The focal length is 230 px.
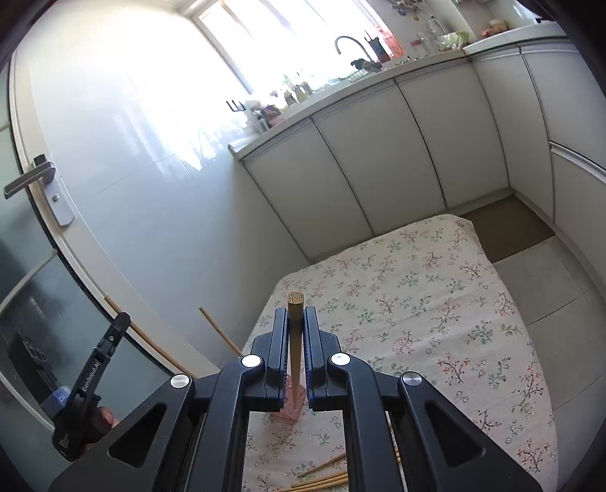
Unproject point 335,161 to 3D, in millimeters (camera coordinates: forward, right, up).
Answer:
(958, 176, 415)

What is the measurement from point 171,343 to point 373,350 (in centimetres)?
40.3

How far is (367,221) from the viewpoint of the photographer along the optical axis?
43.02 inches

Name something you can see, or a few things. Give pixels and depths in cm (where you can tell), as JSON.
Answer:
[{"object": "floral tablecloth", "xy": [416, 302], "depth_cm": 41.5}, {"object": "basket", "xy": [294, 410]}, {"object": "metal handle", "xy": [30, 177]}]

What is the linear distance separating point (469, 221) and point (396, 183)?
1.555ft

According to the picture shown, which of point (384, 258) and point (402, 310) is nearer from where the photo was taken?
point (402, 310)

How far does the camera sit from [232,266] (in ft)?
2.696

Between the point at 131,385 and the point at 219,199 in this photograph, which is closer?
the point at 131,385

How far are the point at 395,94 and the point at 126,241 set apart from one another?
1075 millimetres

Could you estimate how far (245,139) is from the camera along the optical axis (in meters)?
1.148

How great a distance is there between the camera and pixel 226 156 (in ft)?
3.190

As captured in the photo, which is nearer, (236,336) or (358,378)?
(358,378)

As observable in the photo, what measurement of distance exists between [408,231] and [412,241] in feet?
0.149

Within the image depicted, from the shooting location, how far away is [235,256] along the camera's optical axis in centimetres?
84.9

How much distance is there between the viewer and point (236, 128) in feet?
3.663

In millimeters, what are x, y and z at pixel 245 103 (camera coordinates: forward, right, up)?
(1280, -334, 1013)

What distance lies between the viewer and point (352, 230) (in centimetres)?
114.0

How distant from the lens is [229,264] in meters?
0.809
